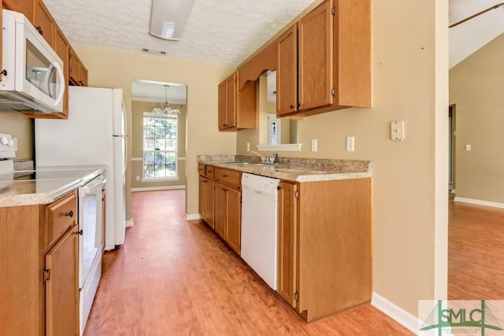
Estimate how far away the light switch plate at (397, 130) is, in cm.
157.9
